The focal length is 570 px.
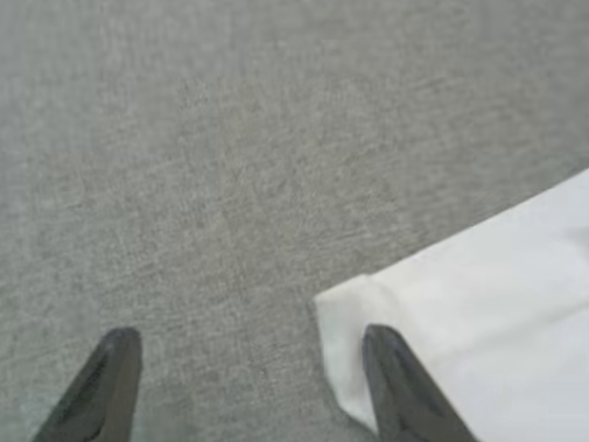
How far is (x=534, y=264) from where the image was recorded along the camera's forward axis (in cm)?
12.1

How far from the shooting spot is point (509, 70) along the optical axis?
15.2cm

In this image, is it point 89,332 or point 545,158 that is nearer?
point 89,332

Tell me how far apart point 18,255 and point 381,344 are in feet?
0.27

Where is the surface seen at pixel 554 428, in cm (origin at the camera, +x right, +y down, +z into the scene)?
(4.8, 3.9, 10.5)

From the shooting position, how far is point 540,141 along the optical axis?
0.459 ft

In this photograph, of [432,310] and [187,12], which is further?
[187,12]

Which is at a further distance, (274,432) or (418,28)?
(418,28)

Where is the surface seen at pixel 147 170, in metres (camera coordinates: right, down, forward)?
(-0.035, -0.012, 0.135)

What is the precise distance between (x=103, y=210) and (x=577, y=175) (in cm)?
10.8

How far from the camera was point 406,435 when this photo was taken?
79mm

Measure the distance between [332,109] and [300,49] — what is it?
0.02 m

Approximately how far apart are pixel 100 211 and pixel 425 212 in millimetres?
73

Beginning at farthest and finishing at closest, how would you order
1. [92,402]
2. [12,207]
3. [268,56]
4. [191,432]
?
[268,56] > [12,207] > [191,432] > [92,402]

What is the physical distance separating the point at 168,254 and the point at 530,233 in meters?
0.08

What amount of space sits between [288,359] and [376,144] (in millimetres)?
57

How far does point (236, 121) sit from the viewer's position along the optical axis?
143mm

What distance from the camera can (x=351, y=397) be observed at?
108mm

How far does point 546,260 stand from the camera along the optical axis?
12.2cm

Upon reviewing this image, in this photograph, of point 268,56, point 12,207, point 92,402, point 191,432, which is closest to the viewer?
point 92,402

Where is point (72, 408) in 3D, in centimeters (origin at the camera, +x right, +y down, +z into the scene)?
(-3.2, 2.7, 7.8)

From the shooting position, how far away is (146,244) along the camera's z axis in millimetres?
124

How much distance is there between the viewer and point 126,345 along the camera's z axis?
9.1 cm
